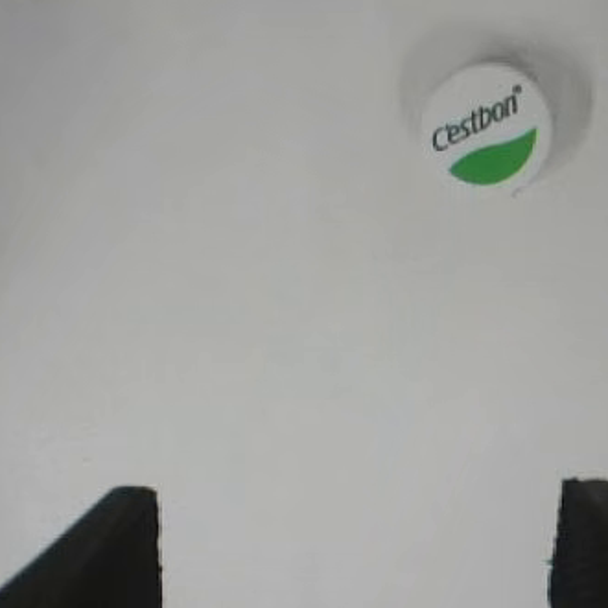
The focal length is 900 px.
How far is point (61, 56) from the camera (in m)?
0.237
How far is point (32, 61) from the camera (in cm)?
23.9
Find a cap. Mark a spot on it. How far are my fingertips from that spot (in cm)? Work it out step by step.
Where the fingertips would meet: pixel (358, 549), depth ≈ 12.1 cm
Cap: pixel (489, 126), depth ≈ 20.6 cm
Forward = object depth - fingertip depth = 20.6 - 12.1 = 8.5 cm
Right of the fingertips ≈ 2.9 cm
Down from the fingertips ≈ -7.9 cm
Distance = √(forward² + right² + down²) = √(8.5² + 2.9² + (-7.9)²) = 12.0 cm
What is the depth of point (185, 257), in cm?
24.5
